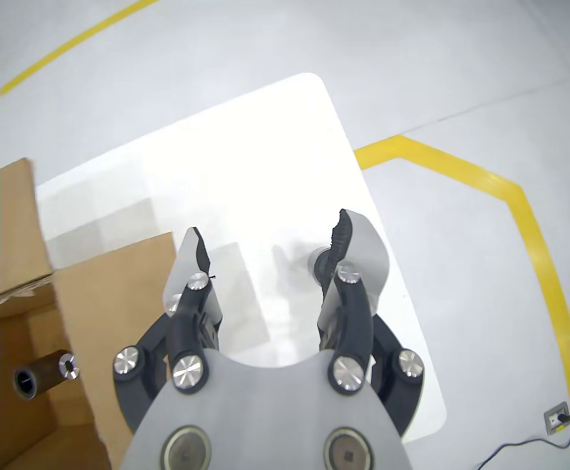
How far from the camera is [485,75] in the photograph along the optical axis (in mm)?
891

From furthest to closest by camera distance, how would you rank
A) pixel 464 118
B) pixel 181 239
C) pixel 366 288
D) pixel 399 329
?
pixel 464 118 → pixel 181 239 → pixel 399 329 → pixel 366 288

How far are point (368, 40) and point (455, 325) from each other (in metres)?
1.37

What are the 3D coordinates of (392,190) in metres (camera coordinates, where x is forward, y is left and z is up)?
(0.894, -0.500, 0.152)

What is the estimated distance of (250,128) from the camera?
1.126 feet

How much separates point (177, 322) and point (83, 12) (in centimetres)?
240.1

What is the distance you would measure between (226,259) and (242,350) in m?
0.14

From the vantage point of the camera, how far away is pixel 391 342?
7.5cm

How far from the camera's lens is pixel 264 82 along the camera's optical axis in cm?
101.6

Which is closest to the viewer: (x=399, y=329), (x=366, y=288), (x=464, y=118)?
(x=366, y=288)

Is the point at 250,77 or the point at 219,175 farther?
the point at 250,77

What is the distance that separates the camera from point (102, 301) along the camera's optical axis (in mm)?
177

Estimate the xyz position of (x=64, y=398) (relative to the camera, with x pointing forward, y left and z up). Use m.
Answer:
(0.329, 0.371, -0.304)

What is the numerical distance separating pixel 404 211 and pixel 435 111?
0.49 m

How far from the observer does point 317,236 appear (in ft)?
1.05

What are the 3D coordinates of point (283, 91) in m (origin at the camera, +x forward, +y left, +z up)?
(0.340, -0.013, 0.221)

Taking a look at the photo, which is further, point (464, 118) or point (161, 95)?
point (161, 95)

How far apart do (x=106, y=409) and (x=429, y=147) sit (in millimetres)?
1204

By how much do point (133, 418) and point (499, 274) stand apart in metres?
1.22

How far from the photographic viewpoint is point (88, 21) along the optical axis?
127.2 centimetres

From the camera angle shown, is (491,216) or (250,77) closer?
(491,216)

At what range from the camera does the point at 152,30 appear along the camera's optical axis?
3.802 ft

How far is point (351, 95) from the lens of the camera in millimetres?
966
